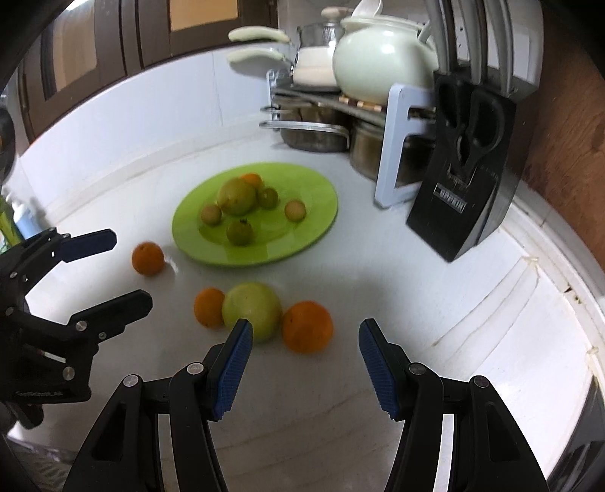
Operator: please estimate depth for the spot at (208, 188)
1: 328 mm
2: 210 mm
Robot: 1
Operator: At what distance from the camera does the spot at (266, 123) appear?
1: 374 mm
2: 813 mm
Robot: 1
Operator: What's the depth of the spot at (281, 97) in this frame?
1: 369 mm
2: 229 mm
3: 88 mm
4: 142 mm
Robot: 1
